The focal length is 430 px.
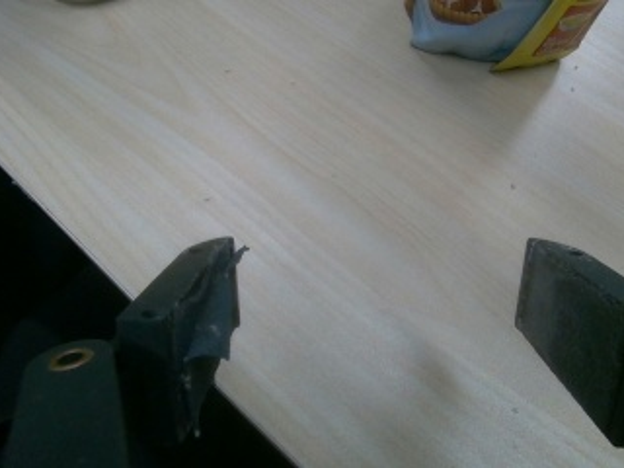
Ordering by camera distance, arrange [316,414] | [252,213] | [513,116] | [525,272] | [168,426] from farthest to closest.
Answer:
[513,116] > [252,213] > [316,414] > [525,272] > [168,426]

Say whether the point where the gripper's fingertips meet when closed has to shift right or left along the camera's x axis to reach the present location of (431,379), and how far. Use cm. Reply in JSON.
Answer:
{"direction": "right", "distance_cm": 2.0}

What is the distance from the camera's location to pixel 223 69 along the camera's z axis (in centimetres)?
18.0

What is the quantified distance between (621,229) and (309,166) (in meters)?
0.12

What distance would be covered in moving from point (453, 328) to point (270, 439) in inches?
2.51

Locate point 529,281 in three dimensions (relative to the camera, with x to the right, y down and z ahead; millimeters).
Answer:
(49, 11, 93)

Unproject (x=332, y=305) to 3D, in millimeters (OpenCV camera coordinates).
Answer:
(7, 22, 134)

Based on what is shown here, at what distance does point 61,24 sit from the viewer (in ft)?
0.62

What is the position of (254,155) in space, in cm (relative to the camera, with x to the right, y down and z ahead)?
(-2.1, -3.0, 16.0)

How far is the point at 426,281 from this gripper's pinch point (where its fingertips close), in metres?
0.04

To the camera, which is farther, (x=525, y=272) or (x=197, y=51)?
(x=197, y=51)

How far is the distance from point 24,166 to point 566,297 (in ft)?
0.56

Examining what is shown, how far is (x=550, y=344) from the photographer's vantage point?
85mm

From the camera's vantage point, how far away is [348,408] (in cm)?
11.9

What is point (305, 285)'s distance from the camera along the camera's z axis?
13.6 cm

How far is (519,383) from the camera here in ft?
0.41

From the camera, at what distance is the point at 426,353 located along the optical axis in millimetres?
127

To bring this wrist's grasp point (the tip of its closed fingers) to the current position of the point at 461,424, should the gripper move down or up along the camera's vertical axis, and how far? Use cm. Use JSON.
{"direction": "down", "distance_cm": 4.8}

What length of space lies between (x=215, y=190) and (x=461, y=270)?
90 mm

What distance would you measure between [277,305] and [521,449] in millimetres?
82

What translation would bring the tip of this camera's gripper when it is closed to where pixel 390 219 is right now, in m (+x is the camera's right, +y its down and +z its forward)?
(0.012, -0.012, 0.038)

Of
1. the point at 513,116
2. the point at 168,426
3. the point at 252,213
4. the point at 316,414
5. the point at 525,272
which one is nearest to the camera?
the point at 168,426

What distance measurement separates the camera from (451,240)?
0.15 meters

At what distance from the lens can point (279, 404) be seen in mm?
119

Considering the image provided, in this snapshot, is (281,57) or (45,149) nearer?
(45,149)

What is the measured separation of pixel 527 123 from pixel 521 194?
0.04 meters

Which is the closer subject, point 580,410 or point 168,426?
point 168,426
